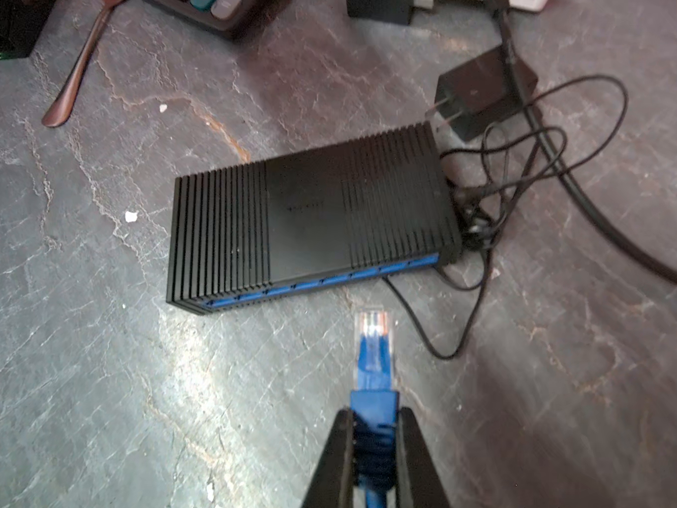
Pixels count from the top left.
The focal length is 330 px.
which is nearer, point x=675, y=457 or the plug near x=373, y=330

The plug near x=373, y=330.

depth of point x=252, y=360

18.0cm.

How far apart are the plug near x=373, y=330 and point x=182, y=430 in real space, point to point?

12.8cm.

